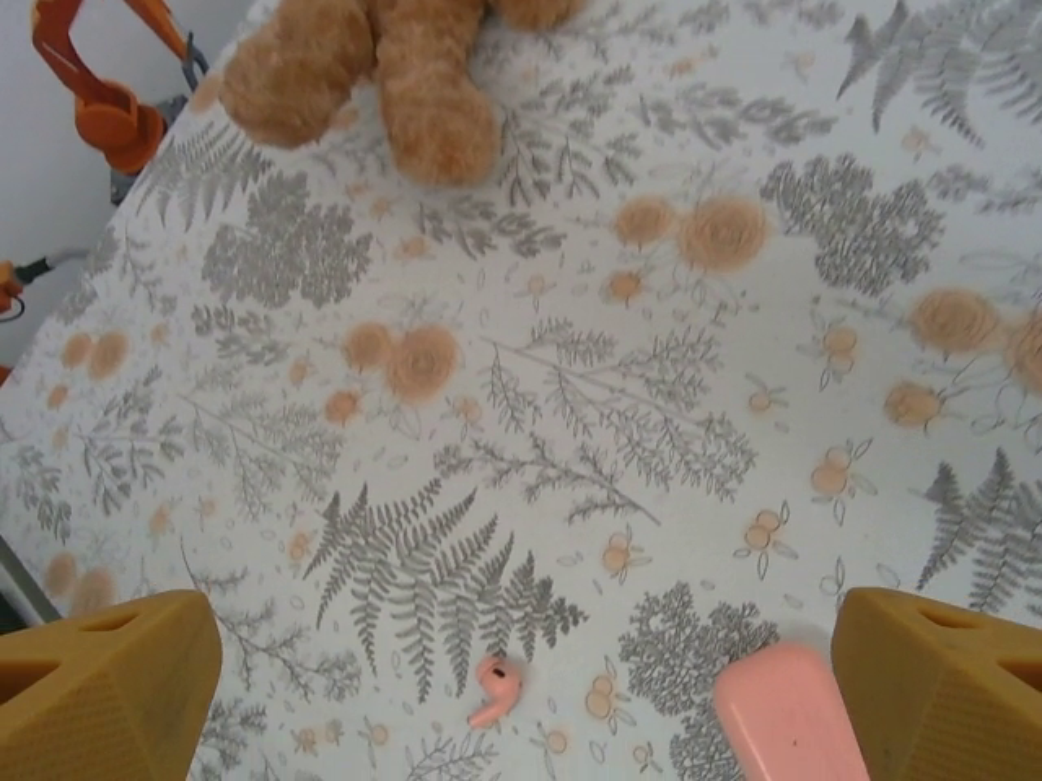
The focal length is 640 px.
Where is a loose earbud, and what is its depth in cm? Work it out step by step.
Pixel: (497, 692)
Endpoints: (491, 724), (502, 660)
Size in pixels = √((502 - 491)² + (724 - 660)²) = 65 px
Actual size ≈ 2.9 cm
Depth = focal length · actual size / size in pixels = 640 · 2.9 / 65 = 28.6 cm
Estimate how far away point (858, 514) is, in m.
0.25
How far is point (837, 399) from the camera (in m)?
0.27
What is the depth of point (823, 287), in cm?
28.6
